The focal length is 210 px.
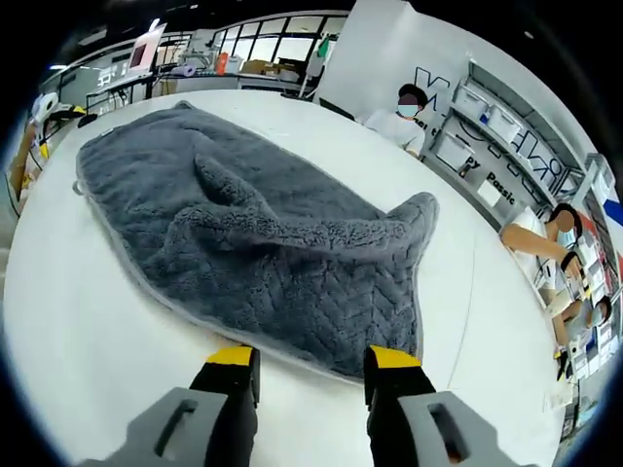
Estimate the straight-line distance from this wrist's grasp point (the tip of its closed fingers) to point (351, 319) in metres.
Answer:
0.030

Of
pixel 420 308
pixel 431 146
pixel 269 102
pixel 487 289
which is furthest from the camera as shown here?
pixel 431 146

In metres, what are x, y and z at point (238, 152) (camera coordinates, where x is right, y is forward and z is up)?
(-0.106, 0.257, 0.140)

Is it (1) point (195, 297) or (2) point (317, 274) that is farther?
(2) point (317, 274)

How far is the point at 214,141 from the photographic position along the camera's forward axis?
249 mm

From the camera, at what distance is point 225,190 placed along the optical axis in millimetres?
167

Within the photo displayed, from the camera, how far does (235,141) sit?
28.0 cm

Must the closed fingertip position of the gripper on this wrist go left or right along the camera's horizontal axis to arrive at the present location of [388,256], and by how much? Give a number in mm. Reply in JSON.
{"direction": "right", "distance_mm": 60}

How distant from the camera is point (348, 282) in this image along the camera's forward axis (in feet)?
0.570

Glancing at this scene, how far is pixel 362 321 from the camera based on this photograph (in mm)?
152

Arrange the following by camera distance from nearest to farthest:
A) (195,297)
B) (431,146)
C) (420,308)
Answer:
1. (195,297)
2. (420,308)
3. (431,146)

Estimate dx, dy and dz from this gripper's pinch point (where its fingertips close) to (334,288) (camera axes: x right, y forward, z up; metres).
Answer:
(0.006, 0.038, 0.023)

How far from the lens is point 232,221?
138 mm

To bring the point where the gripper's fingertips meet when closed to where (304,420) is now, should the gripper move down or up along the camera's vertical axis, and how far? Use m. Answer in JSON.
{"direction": "down", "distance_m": 0.056}

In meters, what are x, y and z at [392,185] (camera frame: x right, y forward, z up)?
(0.164, 0.387, 0.133)

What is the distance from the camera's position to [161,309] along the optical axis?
11.4cm

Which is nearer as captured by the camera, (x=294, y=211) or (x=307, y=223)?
(x=307, y=223)

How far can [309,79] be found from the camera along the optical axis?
194.9 centimetres

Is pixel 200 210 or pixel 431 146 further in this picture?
pixel 431 146

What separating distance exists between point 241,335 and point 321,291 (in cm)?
7.2

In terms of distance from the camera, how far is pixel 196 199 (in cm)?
17.7

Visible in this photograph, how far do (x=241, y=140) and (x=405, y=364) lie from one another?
1.162ft

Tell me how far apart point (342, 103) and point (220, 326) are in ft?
9.738

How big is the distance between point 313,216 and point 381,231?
0.083 metres

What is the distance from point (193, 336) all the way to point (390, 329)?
0.499 feet

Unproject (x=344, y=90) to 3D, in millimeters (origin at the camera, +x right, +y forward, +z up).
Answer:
(413, 2115, 2125)

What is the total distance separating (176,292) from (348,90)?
9.761 feet
